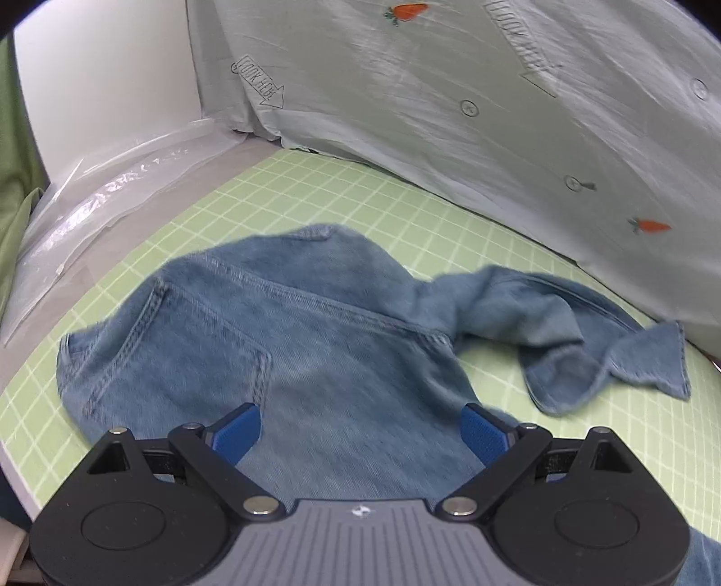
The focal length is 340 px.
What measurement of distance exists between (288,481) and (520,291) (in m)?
0.291

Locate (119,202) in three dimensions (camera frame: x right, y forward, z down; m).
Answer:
(-0.405, 0.420, -0.195)

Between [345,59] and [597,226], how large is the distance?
48.6 cm

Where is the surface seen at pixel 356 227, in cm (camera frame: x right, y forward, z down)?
(-1.0, 44.5, -12.6)

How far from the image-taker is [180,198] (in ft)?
1.463

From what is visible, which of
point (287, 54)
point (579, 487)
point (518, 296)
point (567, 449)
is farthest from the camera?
point (287, 54)

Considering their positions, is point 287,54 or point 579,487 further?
point 287,54

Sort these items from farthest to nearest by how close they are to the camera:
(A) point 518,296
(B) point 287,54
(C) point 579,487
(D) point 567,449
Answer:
(B) point 287,54
(A) point 518,296
(D) point 567,449
(C) point 579,487

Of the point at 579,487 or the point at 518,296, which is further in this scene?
the point at 518,296

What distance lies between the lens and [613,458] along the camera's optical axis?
70 mm

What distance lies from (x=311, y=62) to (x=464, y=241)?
415mm

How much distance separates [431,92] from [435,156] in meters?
0.112

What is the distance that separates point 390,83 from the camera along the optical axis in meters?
0.432

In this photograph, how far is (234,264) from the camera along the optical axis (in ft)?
0.906

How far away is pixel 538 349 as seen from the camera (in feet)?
1.080

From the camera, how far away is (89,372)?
219mm

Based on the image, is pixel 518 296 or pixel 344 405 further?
pixel 518 296

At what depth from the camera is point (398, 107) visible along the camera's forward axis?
458 mm

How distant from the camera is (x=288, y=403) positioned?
0.257 meters

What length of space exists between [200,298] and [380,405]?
0.173 metres

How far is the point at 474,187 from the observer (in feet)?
1.641

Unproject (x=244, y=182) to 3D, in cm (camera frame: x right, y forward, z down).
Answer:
(-19.4, 48.7, -22.3)

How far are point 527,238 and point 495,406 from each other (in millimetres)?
330
